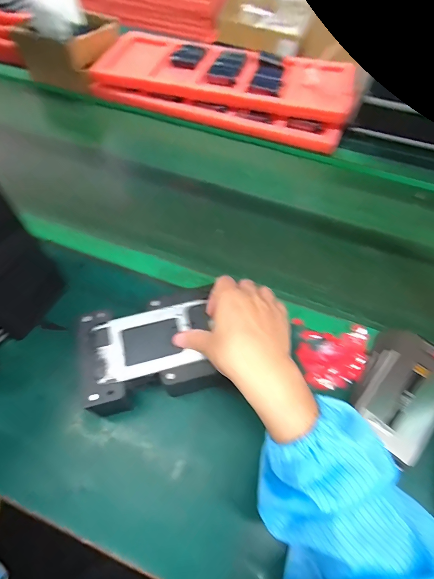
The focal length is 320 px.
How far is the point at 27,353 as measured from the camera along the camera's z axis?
0.417 meters

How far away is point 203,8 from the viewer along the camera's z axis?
1.727 metres

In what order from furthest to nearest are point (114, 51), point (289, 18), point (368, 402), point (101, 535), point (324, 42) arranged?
point (289, 18), point (324, 42), point (114, 51), point (368, 402), point (101, 535)

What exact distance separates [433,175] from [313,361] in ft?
1.679

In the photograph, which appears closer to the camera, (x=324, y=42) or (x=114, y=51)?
(x=114, y=51)

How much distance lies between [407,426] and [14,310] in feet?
1.637

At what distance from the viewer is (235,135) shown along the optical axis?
0.710 metres

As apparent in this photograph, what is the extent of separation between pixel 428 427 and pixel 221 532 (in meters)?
0.257

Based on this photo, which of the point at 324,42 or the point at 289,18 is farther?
the point at 289,18

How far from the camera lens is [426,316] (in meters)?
0.463

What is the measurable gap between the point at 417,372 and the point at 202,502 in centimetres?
29.8

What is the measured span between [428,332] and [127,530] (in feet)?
1.480

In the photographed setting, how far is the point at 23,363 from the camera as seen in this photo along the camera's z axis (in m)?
0.411

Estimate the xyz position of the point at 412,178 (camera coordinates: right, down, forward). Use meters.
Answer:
(0.392, -0.221, 0.636)

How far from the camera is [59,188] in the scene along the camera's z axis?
0.670 m

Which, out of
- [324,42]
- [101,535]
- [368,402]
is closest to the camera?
[101,535]

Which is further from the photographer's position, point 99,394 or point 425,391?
point 425,391

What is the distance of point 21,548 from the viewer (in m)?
0.415

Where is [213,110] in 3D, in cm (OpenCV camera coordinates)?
(-0.8, -40.0, 70.9)

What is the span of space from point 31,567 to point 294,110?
872mm

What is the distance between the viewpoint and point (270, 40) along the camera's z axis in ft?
4.740

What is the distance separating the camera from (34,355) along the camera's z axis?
41.5 cm

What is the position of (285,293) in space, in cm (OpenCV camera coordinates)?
(10.5, 0.7, 48.6)
